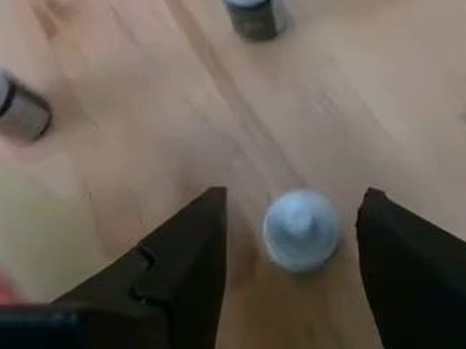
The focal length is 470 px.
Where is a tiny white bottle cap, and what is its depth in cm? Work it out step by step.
Position in the image: (301, 221)
Endpoints: (301, 191), (301, 272)
Size in the image = 272 - 191 = 81 px
Physical size ≈ 2.3 cm
Depth = focal length · physical size / size in the image = 470 · 2.3 / 81 = 13.3 cm
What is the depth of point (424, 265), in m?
0.073
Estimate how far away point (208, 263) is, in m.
0.078
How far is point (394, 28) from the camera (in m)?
0.158
